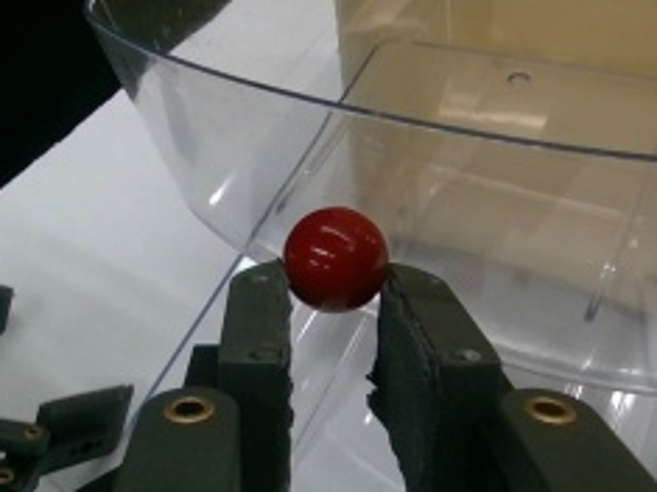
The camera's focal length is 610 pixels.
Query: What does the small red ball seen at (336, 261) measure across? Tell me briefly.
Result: Best guess: 1.8 centimetres.
